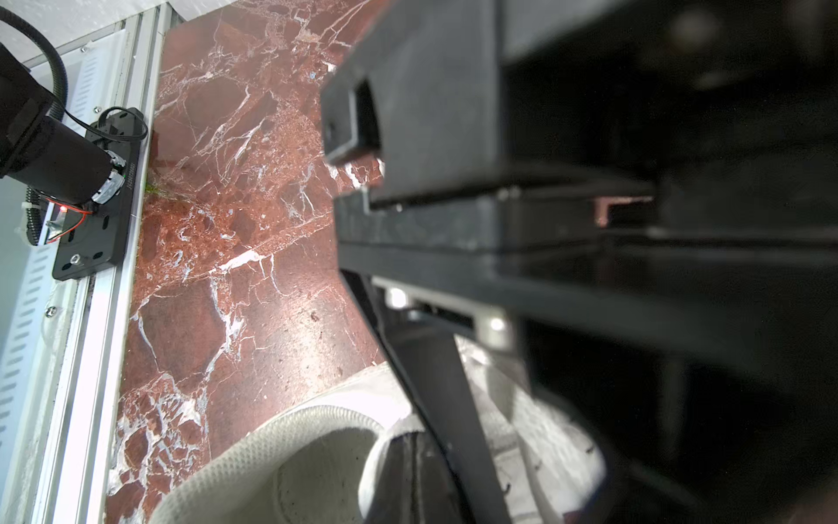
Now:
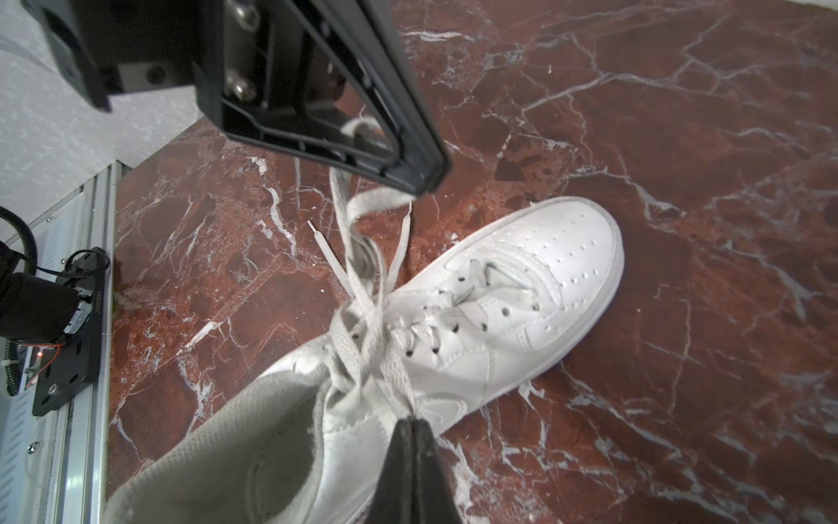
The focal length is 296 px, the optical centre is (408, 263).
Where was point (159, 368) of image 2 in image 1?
[188, 280]
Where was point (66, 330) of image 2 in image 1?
[94, 198]
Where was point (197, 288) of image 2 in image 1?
[241, 205]
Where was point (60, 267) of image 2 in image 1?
[92, 117]
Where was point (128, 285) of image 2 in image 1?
[163, 164]
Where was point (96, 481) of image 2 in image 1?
[112, 372]
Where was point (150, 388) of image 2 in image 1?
[177, 298]
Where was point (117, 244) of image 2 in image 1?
[157, 112]
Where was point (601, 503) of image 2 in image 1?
out of view
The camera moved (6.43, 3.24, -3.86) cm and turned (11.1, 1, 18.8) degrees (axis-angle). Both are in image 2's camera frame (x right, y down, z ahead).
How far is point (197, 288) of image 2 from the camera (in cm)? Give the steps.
Match in image 1: (241, 205)
Lens distortion: small
Corrected for the turn = (241, 205) rotated by (-11.1, -1, -18.8) degrees = (234, 320)
Parallax in x = 234 - 197 = 37 px
Pixels from centre = 234 - 408 = -174 px
Depth = (focal length * move right - pixels from centre * move ahead) / parallax = (296 * 6.43 - (-174) * (-3.86)) / 37 = (1903.28 - 671.64) / 37 = 1231.64 / 37 = 33.3 cm
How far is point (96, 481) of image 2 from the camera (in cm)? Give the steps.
Match in image 1: (112, 372)
Lens distortion: small, but non-square pixels can throw off triangulation
Estimated depth: about 25.8 cm
